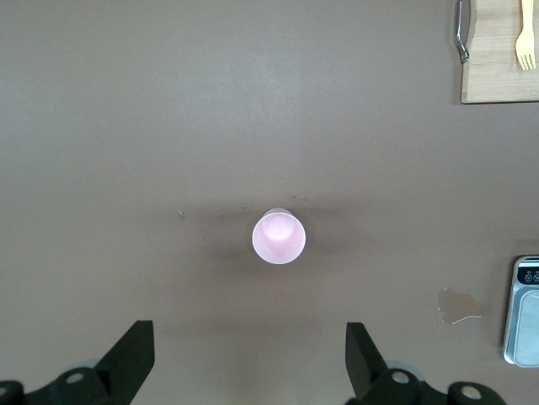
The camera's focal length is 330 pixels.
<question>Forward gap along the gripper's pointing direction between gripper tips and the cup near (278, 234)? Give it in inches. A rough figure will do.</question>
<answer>15 in</answer>
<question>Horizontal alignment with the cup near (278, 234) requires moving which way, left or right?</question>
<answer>right</answer>
